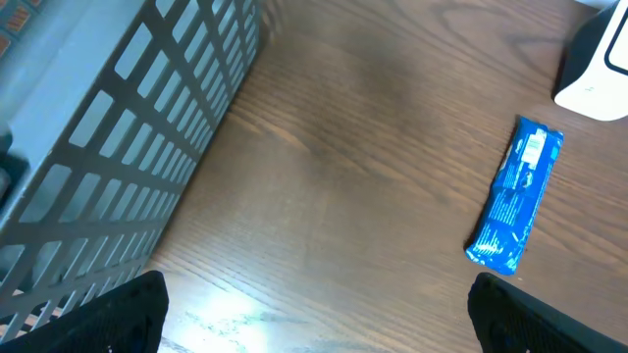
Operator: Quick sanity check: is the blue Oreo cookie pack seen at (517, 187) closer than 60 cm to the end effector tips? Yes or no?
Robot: yes
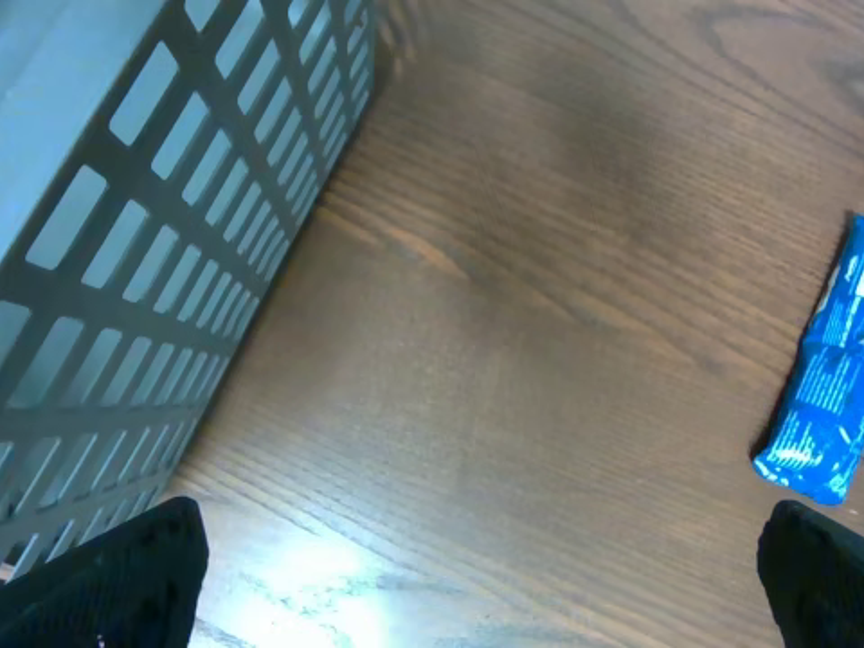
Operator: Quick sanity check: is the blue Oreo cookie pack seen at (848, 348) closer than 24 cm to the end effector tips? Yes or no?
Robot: no
